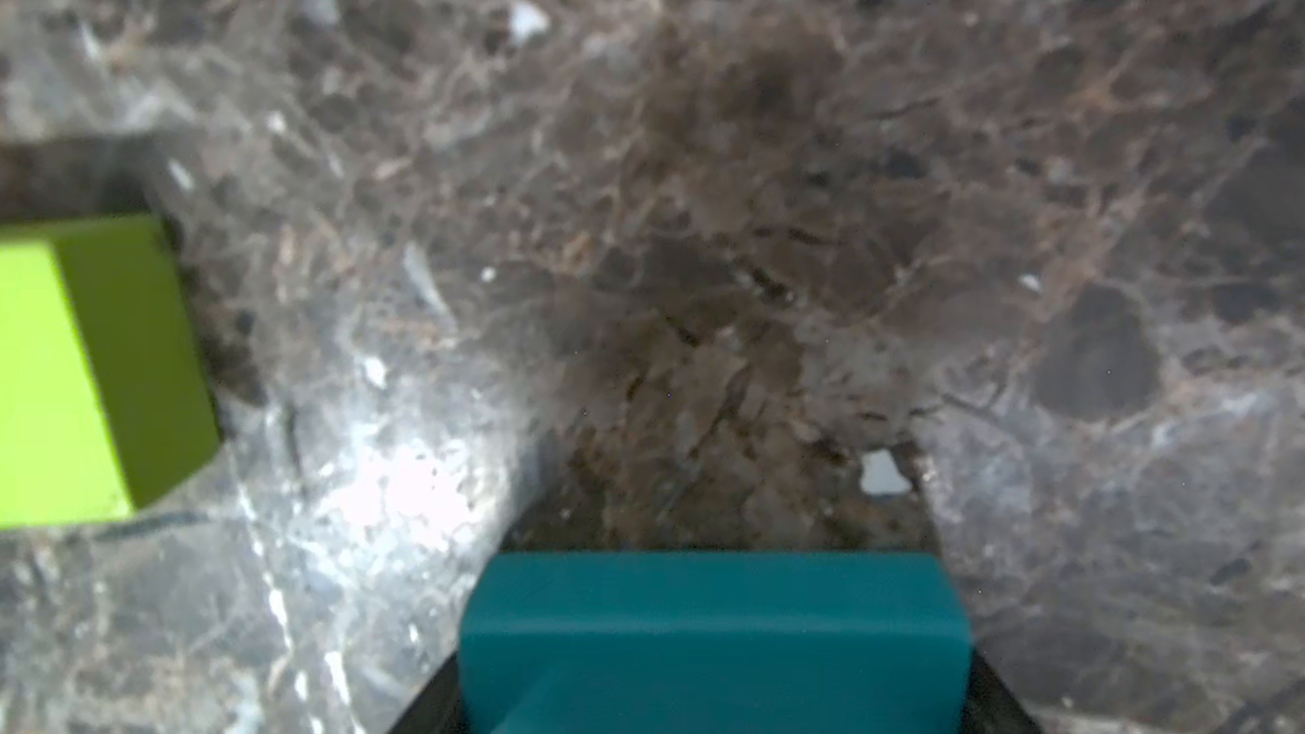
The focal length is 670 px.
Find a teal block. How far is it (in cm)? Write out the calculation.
Pixel: (676, 685)
Edge pixels: (462, 686), (965, 688)
Size in the image = sqrt((965 - 462)^2 + (688 - 686)^2) = 503 px
True size: about 6.0 cm
Depth = focal length * true size / size in the image = 670 * 6.0 / 503 = 8.0 cm
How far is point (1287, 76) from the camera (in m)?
0.076
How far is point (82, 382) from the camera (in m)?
0.070
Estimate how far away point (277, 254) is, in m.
0.082
